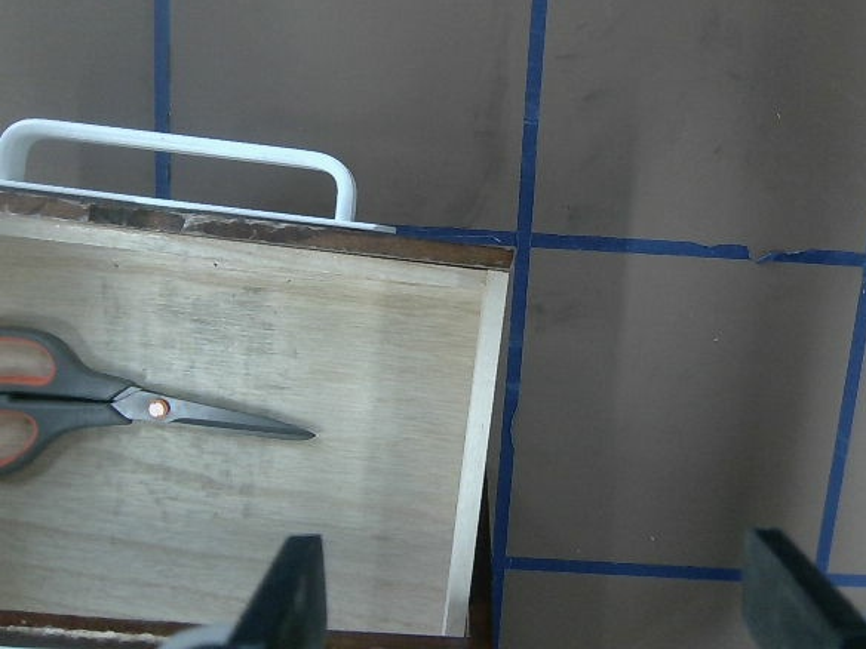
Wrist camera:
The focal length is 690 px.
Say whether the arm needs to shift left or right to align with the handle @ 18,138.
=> left
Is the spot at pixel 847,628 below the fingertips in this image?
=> yes
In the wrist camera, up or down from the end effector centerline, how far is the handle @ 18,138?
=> up by 11.3 centimetres
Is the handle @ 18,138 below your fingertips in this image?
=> no
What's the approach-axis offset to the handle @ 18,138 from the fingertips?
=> 16.2 centimetres
